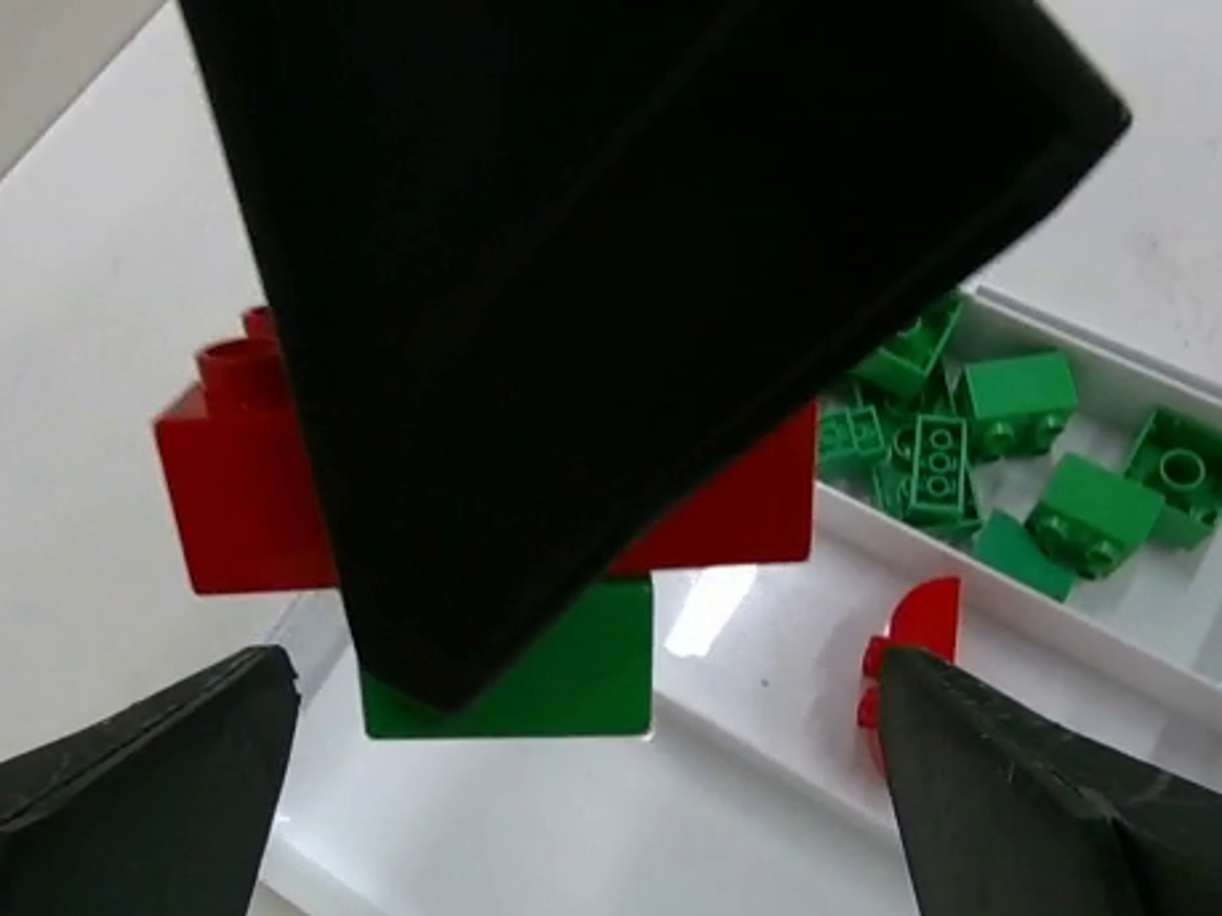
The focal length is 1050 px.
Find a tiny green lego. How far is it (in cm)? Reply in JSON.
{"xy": [1092, 515], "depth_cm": 30.8}
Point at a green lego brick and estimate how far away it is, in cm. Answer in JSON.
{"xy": [1191, 461], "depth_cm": 32.0}
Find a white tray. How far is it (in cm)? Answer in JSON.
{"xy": [672, 914], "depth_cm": 31.5}
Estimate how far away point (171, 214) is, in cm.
43.7
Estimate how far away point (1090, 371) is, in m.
0.328
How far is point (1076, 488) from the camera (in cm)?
31.1
